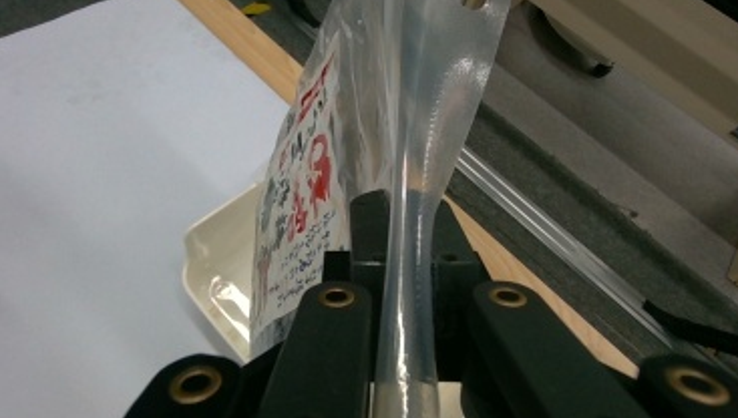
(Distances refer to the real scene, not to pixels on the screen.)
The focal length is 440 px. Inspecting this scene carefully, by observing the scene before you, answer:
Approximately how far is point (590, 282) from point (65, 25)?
50.54 inches

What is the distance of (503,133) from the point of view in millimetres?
1421

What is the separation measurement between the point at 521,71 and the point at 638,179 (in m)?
0.54

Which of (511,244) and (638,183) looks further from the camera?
(638,183)

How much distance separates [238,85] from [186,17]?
129 millimetres

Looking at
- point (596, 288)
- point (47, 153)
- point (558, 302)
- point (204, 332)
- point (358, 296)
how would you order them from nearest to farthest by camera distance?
point (358, 296)
point (204, 332)
point (47, 153)
point (558, 302)
point (596, 288)

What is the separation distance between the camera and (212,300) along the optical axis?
0.38 metres

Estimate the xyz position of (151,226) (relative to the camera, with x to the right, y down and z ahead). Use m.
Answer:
(-0.204, 0.016, 0.404)

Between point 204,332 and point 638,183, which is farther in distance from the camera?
point 638,183

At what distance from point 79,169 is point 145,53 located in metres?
0.17

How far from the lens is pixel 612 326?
3.866 ft

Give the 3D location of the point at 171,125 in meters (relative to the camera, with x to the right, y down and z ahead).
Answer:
(-0.211, -0.090, 0.459)

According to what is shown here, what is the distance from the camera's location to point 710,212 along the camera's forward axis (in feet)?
4.77

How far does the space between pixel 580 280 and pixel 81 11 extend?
1.25 m

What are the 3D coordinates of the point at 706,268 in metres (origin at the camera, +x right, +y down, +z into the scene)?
(1.015, 0.177, 1.337)

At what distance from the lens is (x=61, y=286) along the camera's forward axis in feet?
1.19

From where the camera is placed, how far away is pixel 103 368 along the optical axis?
1.121ft

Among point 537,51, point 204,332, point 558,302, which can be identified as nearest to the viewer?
point 204,332

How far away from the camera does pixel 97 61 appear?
0.48 metres

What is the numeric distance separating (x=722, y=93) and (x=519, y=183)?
528 millimetres

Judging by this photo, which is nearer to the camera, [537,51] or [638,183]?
[638,183]

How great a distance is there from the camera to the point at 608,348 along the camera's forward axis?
1.548ft

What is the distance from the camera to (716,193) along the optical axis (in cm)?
150.3
